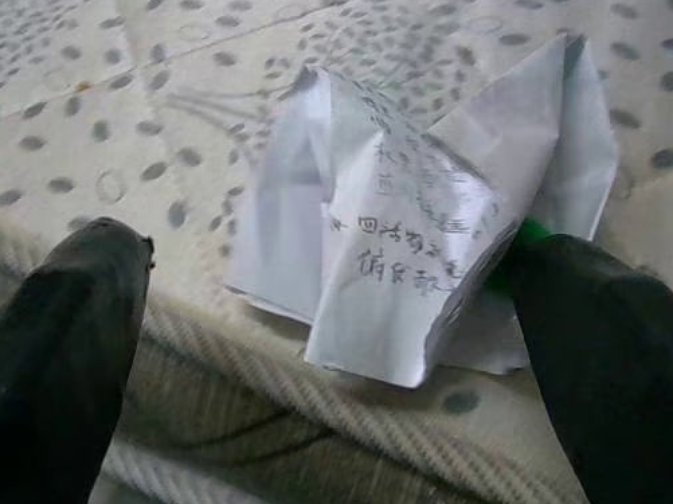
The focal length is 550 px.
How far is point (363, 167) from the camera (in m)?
0.11
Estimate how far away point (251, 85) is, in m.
0.18
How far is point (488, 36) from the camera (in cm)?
17.7
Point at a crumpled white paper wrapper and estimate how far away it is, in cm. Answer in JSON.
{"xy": [422, 246], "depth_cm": 10.4}
